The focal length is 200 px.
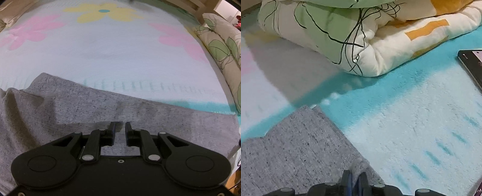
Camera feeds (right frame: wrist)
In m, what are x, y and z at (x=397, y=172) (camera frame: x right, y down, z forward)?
(0.037, 0.075, 0.192)

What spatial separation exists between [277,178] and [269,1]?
441mm

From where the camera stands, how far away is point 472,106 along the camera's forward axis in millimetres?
252

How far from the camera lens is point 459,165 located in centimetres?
18.9

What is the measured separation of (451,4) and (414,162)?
36.3cm

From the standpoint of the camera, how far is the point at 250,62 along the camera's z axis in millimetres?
472

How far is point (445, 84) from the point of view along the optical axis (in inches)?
11.55

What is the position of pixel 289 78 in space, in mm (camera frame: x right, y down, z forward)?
(-134, -38, 358)

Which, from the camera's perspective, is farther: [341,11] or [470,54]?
[470,54]

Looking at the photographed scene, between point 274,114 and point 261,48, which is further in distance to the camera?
point 261,48

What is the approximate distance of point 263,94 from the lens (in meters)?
0.336

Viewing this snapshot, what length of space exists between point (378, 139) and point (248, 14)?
1.251 metres

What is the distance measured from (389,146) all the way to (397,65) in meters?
0.159

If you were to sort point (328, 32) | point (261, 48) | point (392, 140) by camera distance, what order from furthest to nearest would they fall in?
point (261, 48) > point (328, 32) > point (392, 140)

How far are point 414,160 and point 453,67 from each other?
7.97 inches

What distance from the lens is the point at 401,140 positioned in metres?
0.222

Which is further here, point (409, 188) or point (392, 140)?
point (392, 140)

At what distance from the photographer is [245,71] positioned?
0.435 metres

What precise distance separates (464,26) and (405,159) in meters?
0.363

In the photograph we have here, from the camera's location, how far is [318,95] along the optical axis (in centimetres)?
30.5

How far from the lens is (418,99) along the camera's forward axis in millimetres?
273

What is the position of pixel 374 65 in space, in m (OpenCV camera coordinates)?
(0.020, -0.048, 0.296)

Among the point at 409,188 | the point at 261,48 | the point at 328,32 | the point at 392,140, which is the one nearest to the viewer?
the point at 409,188
